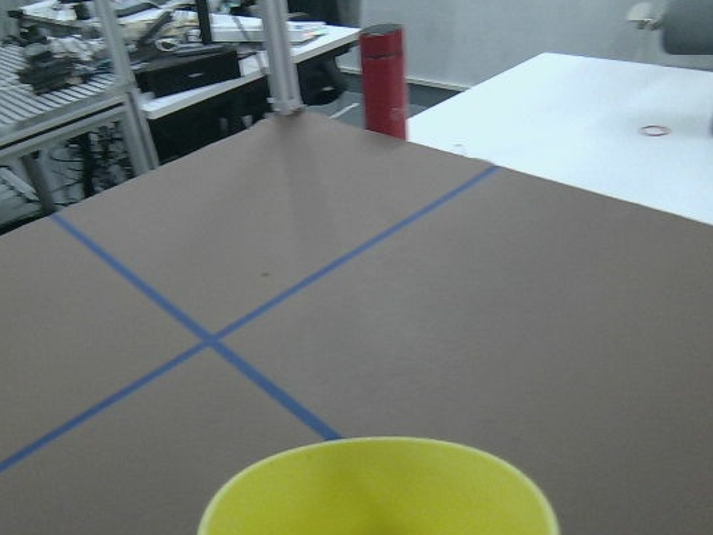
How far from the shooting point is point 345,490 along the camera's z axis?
16.3cm

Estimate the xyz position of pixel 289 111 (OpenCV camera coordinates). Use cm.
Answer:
(-9.7, -22.6, 90.5)

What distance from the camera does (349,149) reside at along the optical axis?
80.4 centimetres

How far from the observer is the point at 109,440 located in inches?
16.93

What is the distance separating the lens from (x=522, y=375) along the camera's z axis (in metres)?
0.47

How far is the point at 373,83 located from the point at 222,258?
36.5 cm

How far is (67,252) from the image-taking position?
634 millimetres

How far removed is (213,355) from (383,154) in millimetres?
387

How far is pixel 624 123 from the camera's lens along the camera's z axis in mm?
1065

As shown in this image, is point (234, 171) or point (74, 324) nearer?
point (74, 324)

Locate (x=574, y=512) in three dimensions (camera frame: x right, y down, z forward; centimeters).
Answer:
(13.1, 14.8, 37.5)

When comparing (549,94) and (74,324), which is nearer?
(74,324)

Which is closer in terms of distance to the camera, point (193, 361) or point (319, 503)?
point (319, 503)

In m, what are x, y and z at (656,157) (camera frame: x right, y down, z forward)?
(0.455, -0.167, 0.969)

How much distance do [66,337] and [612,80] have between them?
1.10m

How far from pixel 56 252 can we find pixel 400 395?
1.325 feet

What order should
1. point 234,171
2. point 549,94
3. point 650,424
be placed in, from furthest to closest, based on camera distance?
point 549,94, point 234,171, point 650,424

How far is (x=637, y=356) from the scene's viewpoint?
48.1cm

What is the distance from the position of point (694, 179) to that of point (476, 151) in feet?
1.03

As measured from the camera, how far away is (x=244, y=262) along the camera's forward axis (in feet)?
1.98

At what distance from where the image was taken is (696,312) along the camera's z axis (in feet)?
1.71

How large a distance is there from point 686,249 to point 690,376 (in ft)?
0.56

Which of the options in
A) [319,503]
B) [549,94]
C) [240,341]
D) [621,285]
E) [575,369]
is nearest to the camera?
[319,503]
